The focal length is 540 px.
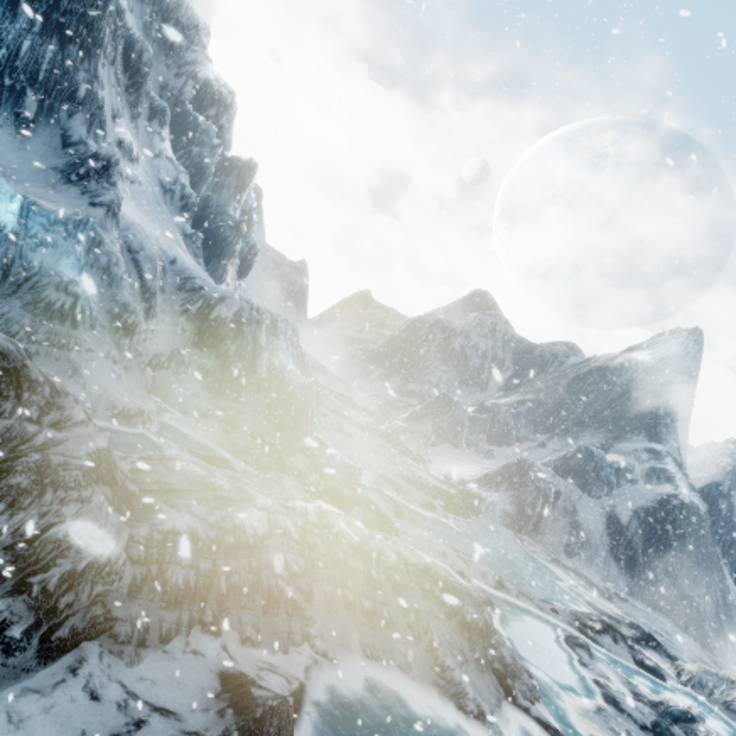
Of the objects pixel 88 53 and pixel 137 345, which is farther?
pixel 88 53

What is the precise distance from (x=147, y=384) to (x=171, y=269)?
7623 millimetres

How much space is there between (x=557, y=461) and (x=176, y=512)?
168 feet

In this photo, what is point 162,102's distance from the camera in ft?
112

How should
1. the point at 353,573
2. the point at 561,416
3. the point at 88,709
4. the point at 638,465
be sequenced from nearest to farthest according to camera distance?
the point at 88,709
the point at 353,573
the point at 638,465
the point at 561,416

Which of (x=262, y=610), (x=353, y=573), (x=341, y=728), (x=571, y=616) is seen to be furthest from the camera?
(x=571, y=616)

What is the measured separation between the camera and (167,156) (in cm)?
3386

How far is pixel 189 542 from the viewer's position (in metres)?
9.53

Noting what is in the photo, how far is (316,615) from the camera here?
11.4 m

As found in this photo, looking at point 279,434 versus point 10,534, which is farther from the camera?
point 279,434

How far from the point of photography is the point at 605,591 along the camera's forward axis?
1569 inches

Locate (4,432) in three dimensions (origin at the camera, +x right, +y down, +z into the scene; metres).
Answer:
(-5.51, 0.97, 8.04)

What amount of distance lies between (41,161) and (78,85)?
15.3ft

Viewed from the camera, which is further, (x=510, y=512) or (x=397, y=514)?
(x=510, y=512)

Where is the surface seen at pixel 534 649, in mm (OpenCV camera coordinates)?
(5950, 10053, 20090)

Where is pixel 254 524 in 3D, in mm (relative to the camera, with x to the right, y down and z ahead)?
(-2437, 3300, 11572)

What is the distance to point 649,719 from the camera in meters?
17.8

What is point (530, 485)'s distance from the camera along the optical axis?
1948 inches

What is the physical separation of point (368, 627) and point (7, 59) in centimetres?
2497

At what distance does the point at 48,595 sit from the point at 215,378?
54.4 ft

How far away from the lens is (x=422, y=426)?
6067 centimetres

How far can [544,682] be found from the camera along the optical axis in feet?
55.4

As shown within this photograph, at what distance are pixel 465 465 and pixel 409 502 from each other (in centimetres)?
2606
